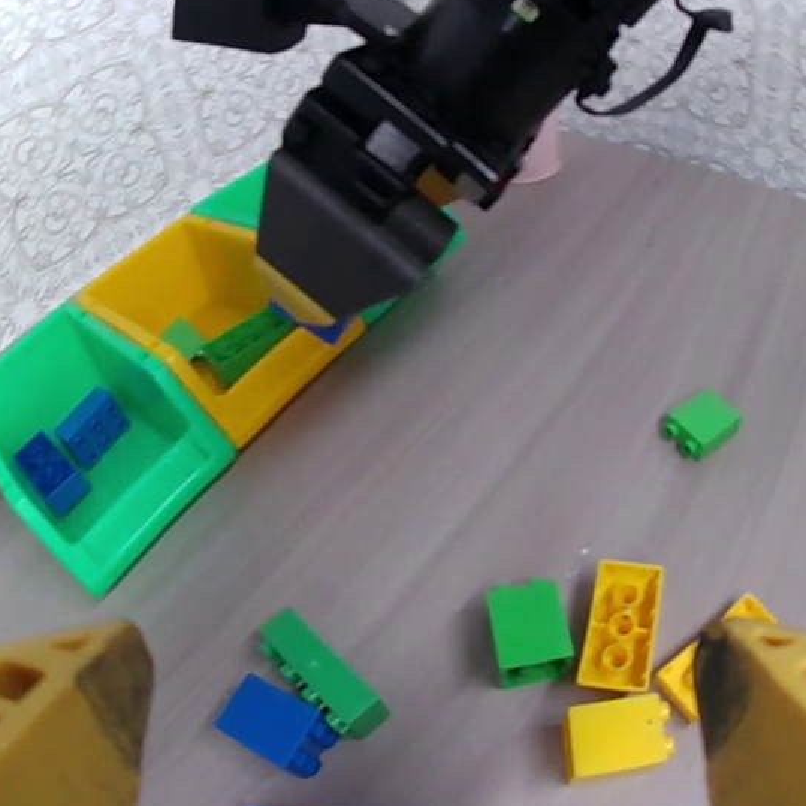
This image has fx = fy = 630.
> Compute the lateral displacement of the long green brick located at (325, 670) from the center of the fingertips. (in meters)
Left by 0.039 m
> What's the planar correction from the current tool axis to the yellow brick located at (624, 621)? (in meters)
Right by 0.097 m, then down by 0.138 m
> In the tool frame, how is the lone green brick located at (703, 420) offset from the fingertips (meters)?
Right by 0.170 m, then down by 0.098 m, then forward by 0.222 m
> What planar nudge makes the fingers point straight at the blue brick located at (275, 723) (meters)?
Left by 0.059 m, then down by 0.156 m
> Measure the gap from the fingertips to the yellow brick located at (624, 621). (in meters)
Approximately 0.204 m
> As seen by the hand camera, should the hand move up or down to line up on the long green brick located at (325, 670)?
Down
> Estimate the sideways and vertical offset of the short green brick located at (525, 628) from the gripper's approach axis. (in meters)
Right by 0.048 m, then down by 0.131 m
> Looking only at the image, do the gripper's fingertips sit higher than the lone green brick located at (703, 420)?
No
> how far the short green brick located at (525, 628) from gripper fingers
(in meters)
Approximately 0.178 m
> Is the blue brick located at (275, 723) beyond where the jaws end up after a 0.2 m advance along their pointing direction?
No
